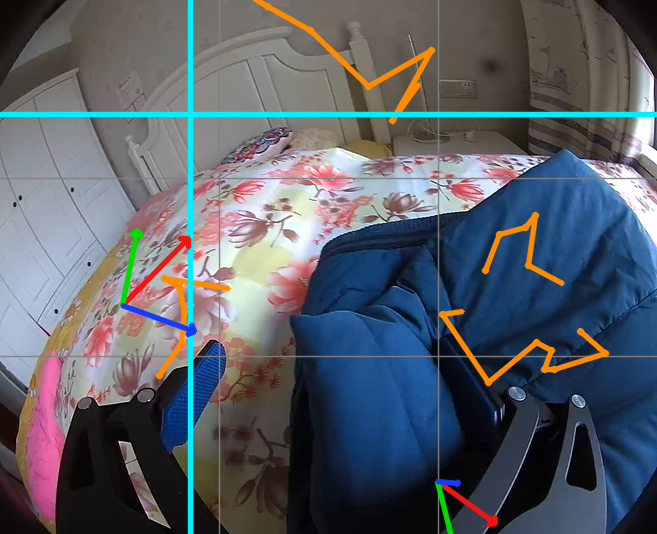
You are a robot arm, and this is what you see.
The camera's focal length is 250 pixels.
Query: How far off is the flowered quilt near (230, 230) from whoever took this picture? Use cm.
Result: The camera is 28.3 cm from the flowered quilt near (230, 230).
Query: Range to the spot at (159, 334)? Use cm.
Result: I'd say 19.3 cm.
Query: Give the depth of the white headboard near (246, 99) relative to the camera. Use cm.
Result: It's roughly 93.3 cm from the lens.
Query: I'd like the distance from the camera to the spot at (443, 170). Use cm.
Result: Approximately 35.3 cm.
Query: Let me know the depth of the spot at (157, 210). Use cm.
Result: It's roughly 101.7 cm from the lens.
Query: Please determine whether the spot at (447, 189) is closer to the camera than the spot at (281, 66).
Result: yes
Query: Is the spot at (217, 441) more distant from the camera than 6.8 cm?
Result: yes
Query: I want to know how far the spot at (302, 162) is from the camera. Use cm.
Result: Around 40.6 cm.
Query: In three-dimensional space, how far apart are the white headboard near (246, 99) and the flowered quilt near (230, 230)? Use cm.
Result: roughly 102.8 cm
